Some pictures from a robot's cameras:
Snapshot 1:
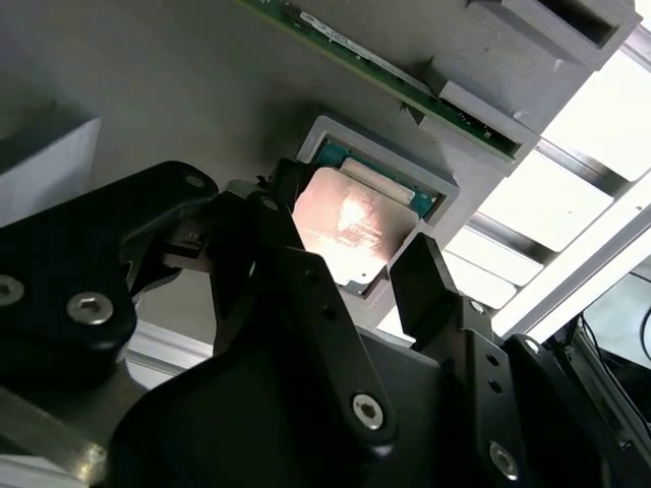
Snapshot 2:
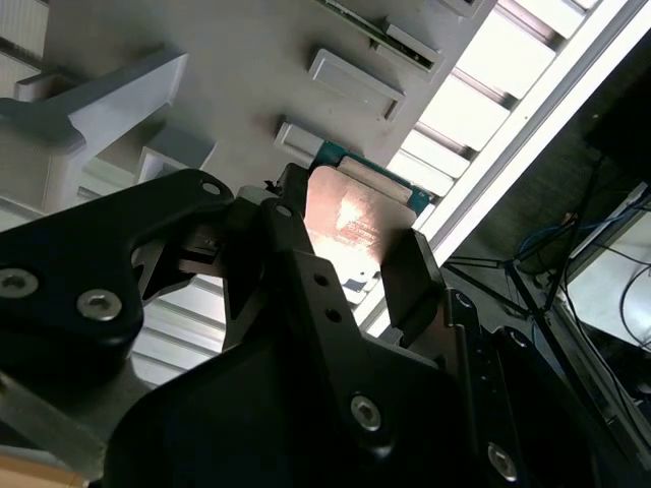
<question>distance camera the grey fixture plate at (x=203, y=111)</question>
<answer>25.5 cm, roughly.</answer>
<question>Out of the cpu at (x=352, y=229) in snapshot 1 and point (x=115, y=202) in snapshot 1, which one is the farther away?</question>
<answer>The cpu at (x=352, y=229) in snapshot 1 is more distant.</answer>
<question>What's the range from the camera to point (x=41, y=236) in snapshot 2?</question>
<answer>It's roughly 7.0 cm from the lens.</answer>
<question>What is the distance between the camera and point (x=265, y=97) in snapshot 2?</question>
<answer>Approximately 24.9 cm.</answer>
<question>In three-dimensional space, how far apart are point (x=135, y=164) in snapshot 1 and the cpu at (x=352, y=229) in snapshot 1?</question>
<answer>Estimated: 8.5 cm.</answer>
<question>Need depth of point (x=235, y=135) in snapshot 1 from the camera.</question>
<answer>14.5 cm from the camera.</answer>
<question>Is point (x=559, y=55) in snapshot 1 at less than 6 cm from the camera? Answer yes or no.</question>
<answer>No.</answer>
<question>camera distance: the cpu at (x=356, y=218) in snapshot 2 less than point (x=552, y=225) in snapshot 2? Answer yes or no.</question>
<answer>Yes.</answer>
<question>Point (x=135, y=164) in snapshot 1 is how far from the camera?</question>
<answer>Maybe 15.2 cm.</answer>
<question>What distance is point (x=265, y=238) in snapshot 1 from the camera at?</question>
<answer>The depth is 9.8 cm.</answer>
